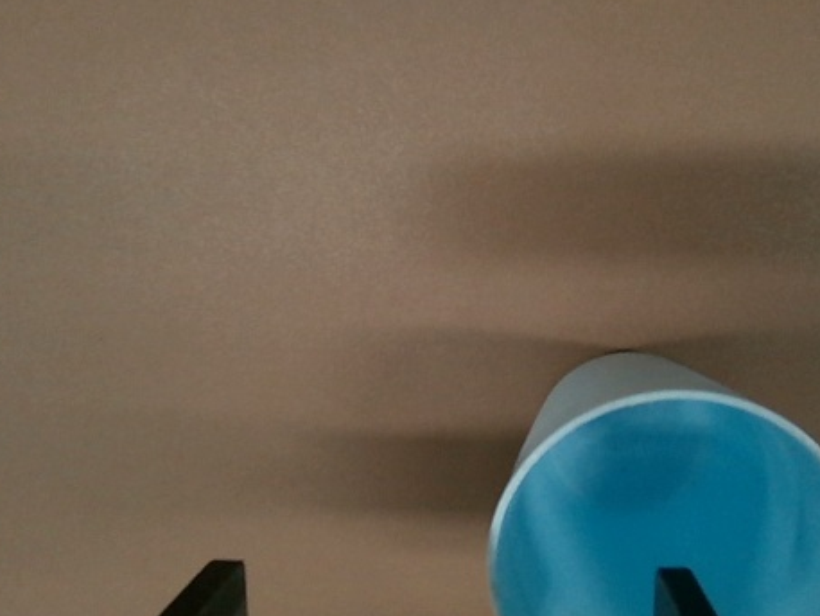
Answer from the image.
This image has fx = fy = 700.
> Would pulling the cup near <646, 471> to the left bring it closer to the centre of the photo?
yes
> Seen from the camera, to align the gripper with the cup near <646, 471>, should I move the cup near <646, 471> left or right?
left
